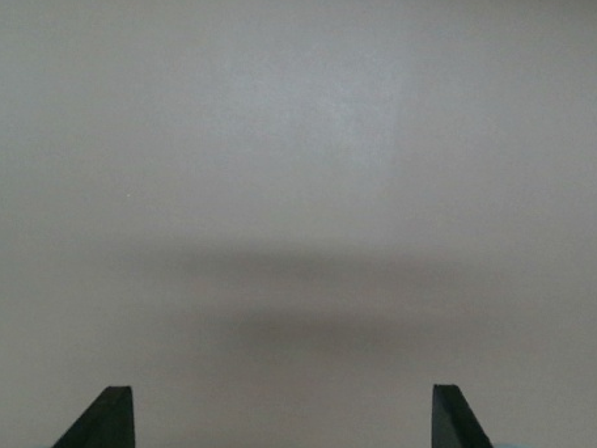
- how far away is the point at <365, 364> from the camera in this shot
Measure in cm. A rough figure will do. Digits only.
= 54
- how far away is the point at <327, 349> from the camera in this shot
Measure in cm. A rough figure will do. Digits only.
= 54
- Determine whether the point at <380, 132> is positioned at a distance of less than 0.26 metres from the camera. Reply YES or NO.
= NO
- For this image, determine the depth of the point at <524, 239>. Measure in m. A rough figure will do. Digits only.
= 0.52
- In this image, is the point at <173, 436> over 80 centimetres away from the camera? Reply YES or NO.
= NO
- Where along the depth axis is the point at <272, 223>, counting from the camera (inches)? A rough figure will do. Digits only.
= 21
